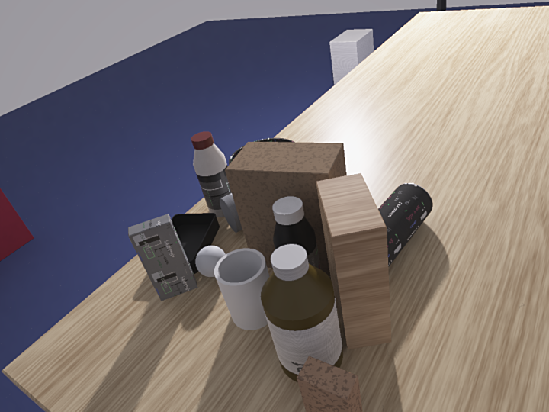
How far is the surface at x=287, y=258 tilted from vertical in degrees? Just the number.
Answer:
90
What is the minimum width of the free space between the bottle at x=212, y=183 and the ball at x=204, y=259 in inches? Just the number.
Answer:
4
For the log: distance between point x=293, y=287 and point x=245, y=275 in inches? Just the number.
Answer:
6
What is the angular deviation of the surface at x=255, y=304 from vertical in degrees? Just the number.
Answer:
1
